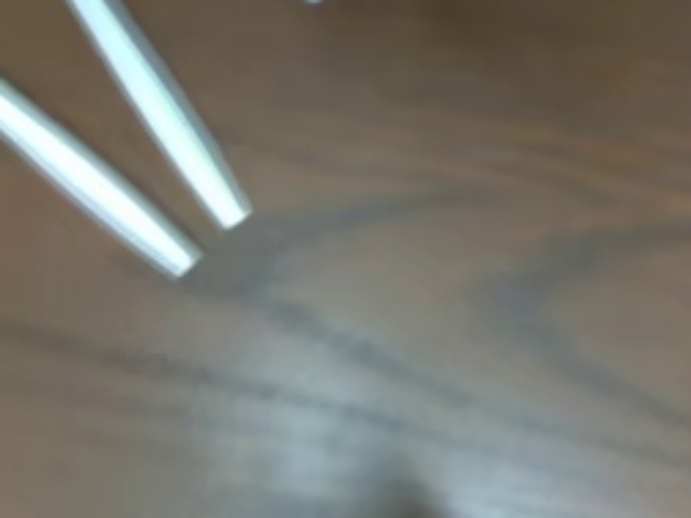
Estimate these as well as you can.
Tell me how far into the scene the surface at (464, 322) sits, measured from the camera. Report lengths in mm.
298
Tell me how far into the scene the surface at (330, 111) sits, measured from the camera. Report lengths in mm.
290
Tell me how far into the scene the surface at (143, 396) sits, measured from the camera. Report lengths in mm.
311
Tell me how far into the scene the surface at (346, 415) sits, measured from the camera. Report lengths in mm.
306
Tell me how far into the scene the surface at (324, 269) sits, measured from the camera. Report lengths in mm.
299
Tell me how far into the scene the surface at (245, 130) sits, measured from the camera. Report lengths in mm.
293
